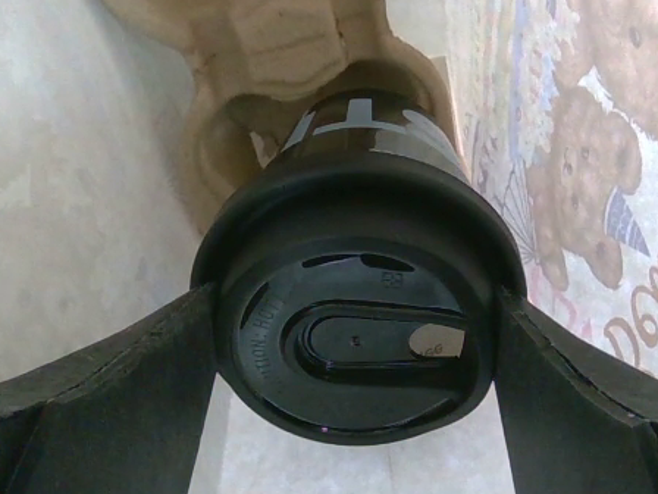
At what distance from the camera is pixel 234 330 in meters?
0.14

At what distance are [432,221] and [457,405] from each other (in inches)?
2.00

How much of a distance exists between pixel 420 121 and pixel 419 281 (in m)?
0.07

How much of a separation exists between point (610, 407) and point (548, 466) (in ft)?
0.10

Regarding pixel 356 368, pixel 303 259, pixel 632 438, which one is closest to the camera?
pixel 632 438

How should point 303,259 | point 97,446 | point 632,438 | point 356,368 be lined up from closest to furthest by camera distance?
point 632,438
point 97,446
point 303,259
point 356,368

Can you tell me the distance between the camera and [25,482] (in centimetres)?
7.1

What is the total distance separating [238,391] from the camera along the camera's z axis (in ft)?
0.50

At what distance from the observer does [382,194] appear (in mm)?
132

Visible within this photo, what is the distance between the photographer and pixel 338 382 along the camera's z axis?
15.0 centimetres

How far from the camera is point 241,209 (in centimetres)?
13.8

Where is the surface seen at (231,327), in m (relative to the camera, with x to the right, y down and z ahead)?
(-0.023, 0.019, 0.140)

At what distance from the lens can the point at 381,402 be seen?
152mm

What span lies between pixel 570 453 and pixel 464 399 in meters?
0.06

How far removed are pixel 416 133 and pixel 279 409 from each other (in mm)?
86

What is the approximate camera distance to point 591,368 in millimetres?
89

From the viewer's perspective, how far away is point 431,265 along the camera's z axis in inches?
4.94

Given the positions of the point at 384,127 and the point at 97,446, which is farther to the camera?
the point at 384,127

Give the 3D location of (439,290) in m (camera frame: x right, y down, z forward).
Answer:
(0.026, 0.010, 0.132)

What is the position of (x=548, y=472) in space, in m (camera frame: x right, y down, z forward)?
(0.038, 0.039, 0.097)

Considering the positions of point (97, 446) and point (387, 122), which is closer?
point (97, 446)

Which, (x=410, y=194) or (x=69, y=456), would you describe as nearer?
(x=69, y=456)

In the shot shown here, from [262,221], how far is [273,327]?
0.084 ft
